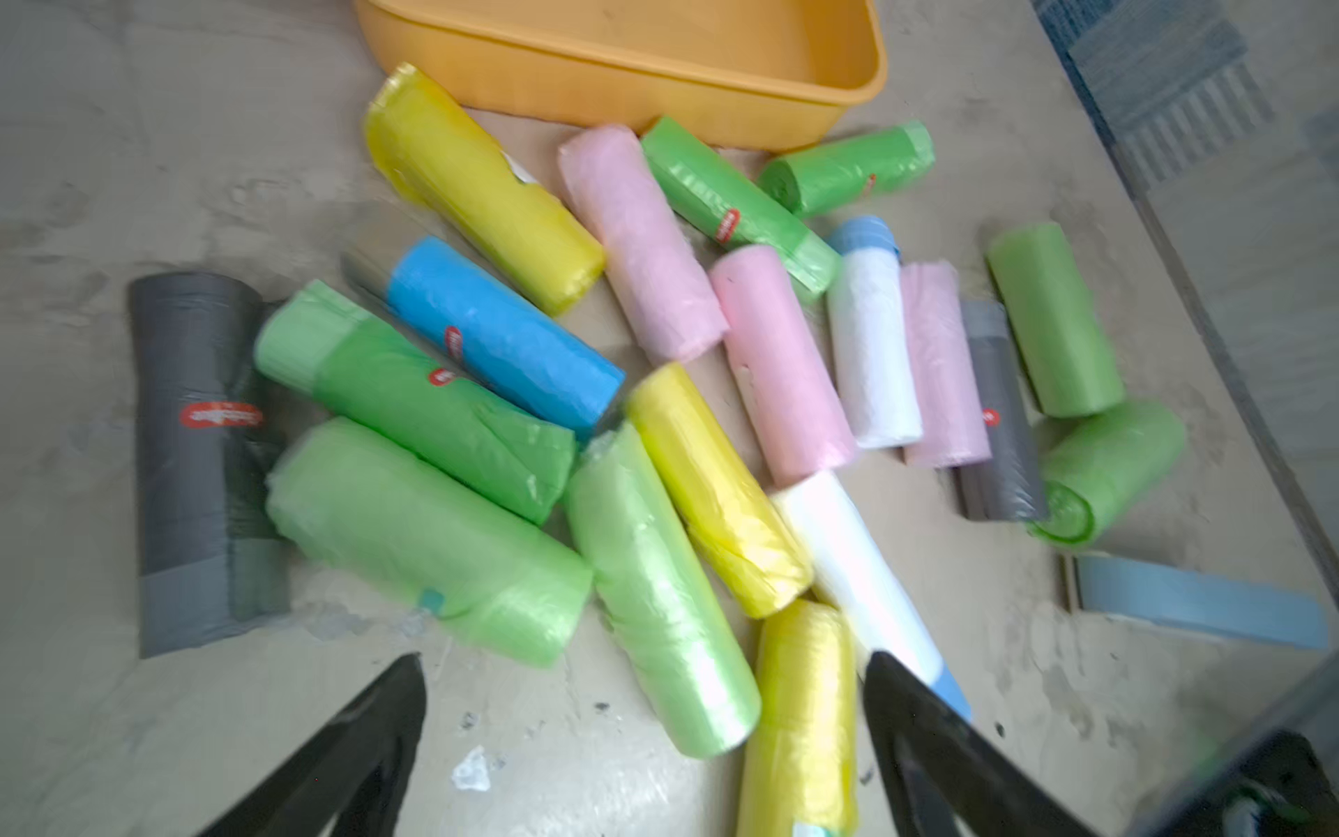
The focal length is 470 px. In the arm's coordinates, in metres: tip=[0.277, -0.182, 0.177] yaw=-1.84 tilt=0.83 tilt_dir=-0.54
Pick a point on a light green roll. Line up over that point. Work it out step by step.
Light green roll: pixel (651, 580)
Spot straight below the gripper: (570, 620)
Gap right in the image: about 0.036 m
Gap up in the image: about 0.015 m
Image right, in the arm's axes = (cos(yaw), sin(yaw)) = (cos(-1.84), sin(-1.84)) = (-0.266, -0.964)
Image up, in the arm's axes = (-sin(yaw), cos(yaw)) = (0.964, -0.266)
Move = gap right * image right + gap up * image up = 0.036 * (-0.266, -0.964) + 0.015 * (0.964, -0.266) = (0.005, -0.039) m
Goal = tip + move = (0.277, -0.182) + (0.005, -0.039) = (0.282, -0.221) m
Distance to move = sqrt(0.005^2 + (-0.039)^2) = 0.039 m
Lined up before moving (within 0.02 m)? 0.039 >= 0.02, so no
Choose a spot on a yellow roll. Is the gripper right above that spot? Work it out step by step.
Yellow roll: pixel (797, 710)
Spot straight below the gripper: (570, 620)
Gap right in the image: about 0.111 m
Gap up in the image: about -0.041 m
Image right, in the arm's axes = (cos(yaw), sin(yaw)) = (cos(-1.84), sin(-1.84)) = (-0.266, -0.964)
Image up, in the arm's axes = (-sin(yaw), cos(yaw)) = (0.964, -0.266)
Move = gap right * image right + gap up * image up = 0.111 * (-0.266, -0.964) + (-0.041) * (0.964, -0.266) = (-0.069, -0.096) m
Goal = tip + move = (0.277, -0.182) + (-0.069, -0.096) = (0.208, -0.278) m
Distance to move = sqrt((-0.069)^2 + (-0.096)^2) = 0.118 m
Lined up (within 0.02 m)? 0.118 >= 0.02, so no
